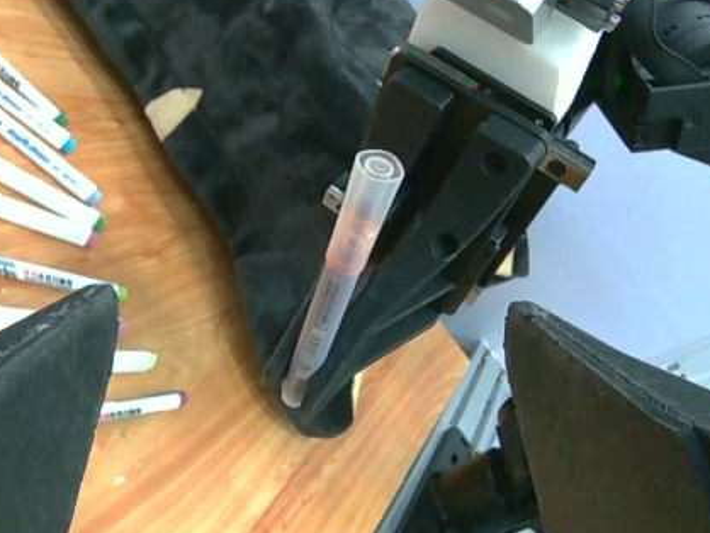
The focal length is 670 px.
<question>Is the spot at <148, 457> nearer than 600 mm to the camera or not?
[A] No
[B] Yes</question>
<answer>B</answer>
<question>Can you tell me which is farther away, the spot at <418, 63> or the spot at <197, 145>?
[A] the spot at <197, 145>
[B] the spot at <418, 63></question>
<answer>A</answer>
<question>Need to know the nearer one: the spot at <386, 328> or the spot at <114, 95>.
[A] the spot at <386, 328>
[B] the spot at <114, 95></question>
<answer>A</answer>
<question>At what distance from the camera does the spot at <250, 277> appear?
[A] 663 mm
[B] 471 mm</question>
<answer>B</answer>
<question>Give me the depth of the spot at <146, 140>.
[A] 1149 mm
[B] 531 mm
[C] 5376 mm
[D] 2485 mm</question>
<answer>B</answer>
